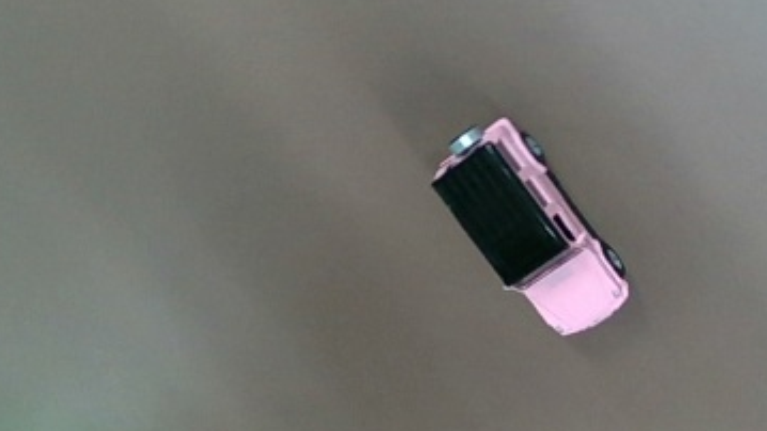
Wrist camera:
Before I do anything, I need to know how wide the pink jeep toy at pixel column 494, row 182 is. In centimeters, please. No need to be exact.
5 cm.
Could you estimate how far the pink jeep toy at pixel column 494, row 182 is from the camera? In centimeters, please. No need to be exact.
43 cm.
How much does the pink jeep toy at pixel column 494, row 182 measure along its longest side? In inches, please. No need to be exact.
5 in.
